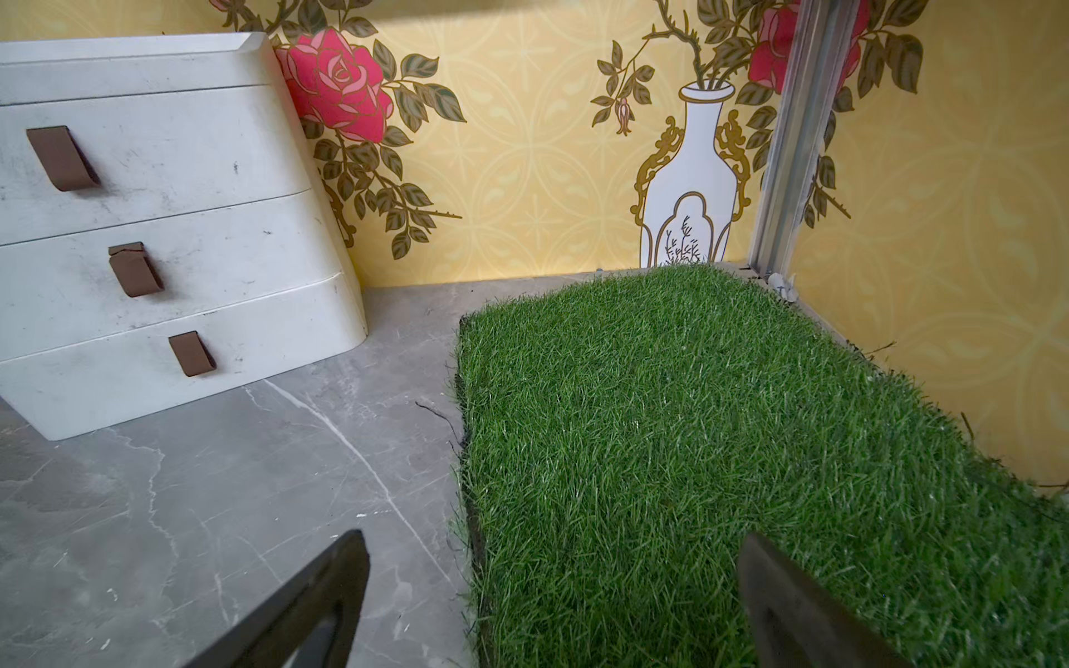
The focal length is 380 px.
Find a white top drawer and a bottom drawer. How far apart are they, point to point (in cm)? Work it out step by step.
White top drawer: at (198, 149), depth ~ 29.7 cm
Bottom drawer: at (109, 369), depth ~ 32.5 cm
Offset across the image ~ 19.5 cm
Depth offset = 32.5 - 29.7 = 2.8 cm
Distance = sqrt(offset across the image**2 + depth offset**2) = sqrt(19.5**2 + 2.8**2) = 19.7 cm
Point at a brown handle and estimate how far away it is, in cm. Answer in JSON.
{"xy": [131, 265], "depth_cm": 30.1}
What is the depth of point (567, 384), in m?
0.329
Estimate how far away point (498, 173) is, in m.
0.486
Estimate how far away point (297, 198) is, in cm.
34.5
